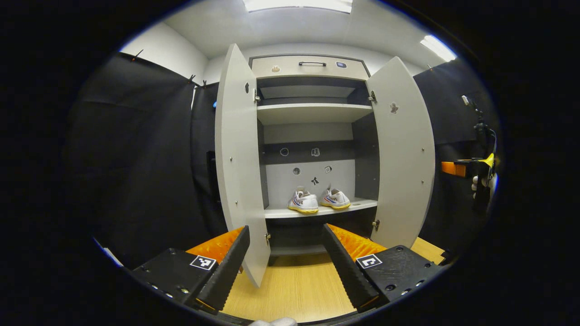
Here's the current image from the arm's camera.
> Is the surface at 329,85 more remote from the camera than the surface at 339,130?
Nope
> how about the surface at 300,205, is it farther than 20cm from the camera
Yep
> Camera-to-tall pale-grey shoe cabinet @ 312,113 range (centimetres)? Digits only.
55.6
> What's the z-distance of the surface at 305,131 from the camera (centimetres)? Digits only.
74.5
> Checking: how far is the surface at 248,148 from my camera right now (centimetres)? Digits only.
38.4
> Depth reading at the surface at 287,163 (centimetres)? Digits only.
74.8
